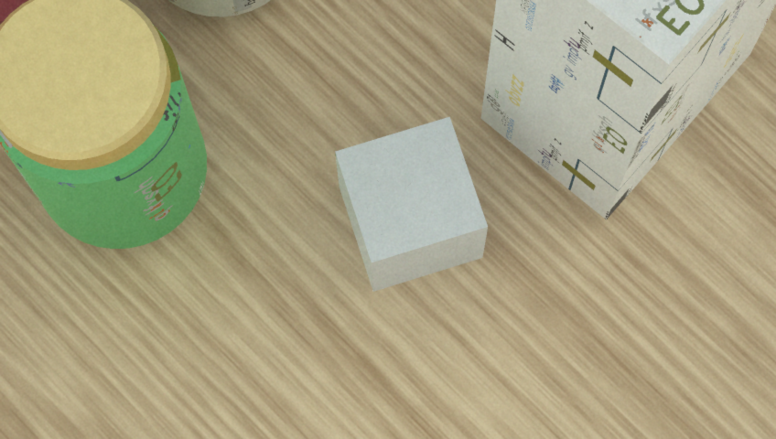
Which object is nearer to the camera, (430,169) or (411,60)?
(430,169)

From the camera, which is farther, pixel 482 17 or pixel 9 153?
pixel 482 17

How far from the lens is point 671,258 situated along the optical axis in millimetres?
697

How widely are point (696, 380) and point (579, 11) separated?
191 mm

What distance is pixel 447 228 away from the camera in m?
0.654

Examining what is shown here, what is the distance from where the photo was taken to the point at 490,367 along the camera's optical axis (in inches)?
26.98

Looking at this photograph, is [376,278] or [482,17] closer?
[376,278]

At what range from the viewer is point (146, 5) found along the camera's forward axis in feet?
2.387

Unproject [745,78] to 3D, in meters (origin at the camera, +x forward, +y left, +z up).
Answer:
(0.717, -0.144, 0.057)

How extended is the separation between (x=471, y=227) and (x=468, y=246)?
0.021 metres

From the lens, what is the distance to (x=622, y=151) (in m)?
0.625

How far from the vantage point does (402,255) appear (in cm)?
65.5

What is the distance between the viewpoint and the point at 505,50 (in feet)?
2.063

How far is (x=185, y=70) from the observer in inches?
28.34

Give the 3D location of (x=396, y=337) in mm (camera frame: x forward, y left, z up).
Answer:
(689, -3, -46)

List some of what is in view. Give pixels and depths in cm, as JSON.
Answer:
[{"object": "block", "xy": [411, 203], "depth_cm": 65.7}]

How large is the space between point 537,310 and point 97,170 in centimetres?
18.6

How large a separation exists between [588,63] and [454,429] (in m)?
0.168
